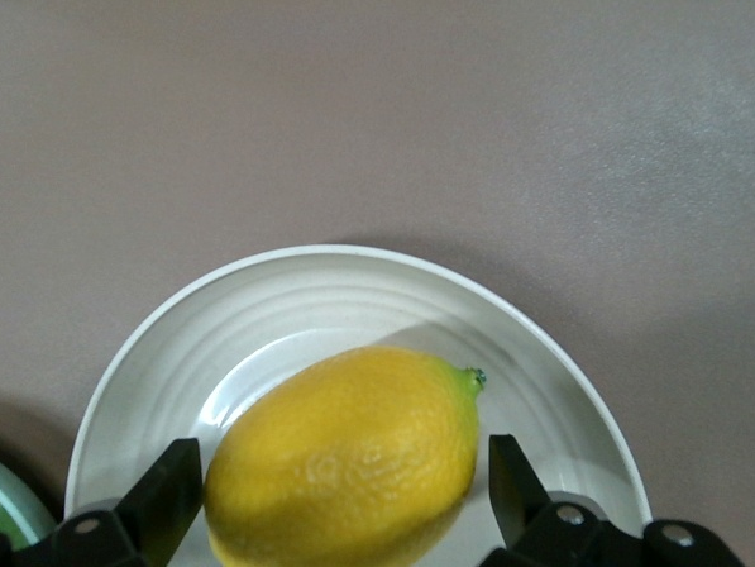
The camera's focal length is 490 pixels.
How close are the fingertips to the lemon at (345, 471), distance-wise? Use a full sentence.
The lemon at (345, 471) lies roughly 1.6 inches from the fingertips.
